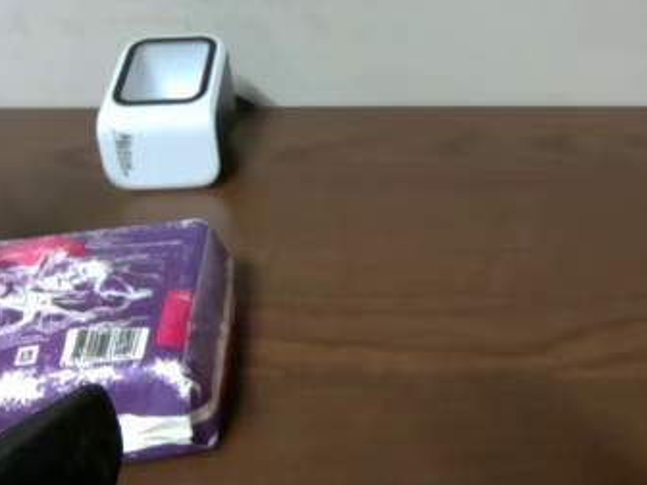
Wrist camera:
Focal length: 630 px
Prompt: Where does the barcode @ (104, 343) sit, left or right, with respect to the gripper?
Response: It's left for the barcode @ (104, 343).

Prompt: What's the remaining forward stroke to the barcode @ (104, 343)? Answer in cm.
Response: Approx. 13.7 cm.

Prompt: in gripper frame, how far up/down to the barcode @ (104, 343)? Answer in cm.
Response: Move the gripper 8.8 cm down.

